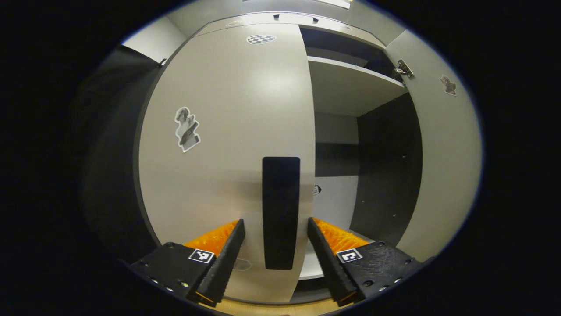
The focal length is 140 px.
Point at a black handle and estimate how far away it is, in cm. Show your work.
Position in the image: (281, 212)
Opposite edges: (262, 213), (298, 213)
Apparent size = 298 - 262 = 36 px
Real size ≈ 2.9 cm
Depth = focal length * real size / apparent size = 140 * 2.9 / 36 = 11.3 cm
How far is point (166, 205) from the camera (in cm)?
12.8
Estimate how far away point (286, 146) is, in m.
0.138
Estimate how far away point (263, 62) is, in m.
0.138
